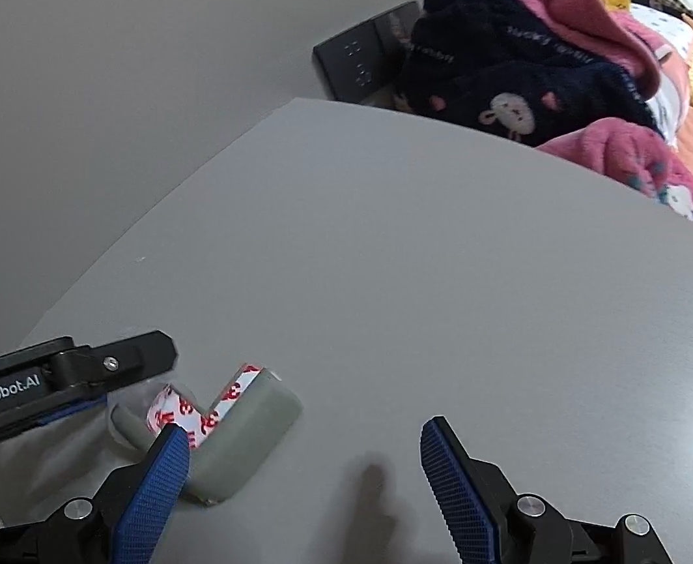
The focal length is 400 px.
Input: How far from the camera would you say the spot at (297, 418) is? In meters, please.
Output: 0.159 meters from the camera.
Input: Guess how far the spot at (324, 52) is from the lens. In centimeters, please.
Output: 36.6 centimeters from the camera.
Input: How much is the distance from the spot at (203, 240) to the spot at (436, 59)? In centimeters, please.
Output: About 29.2 centimeters apart.
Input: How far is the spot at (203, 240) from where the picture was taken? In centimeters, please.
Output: Depth: 26.3 centimeters.
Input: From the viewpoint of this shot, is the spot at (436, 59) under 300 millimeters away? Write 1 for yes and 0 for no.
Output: 0
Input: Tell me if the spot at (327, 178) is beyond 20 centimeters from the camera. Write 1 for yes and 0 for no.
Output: 1
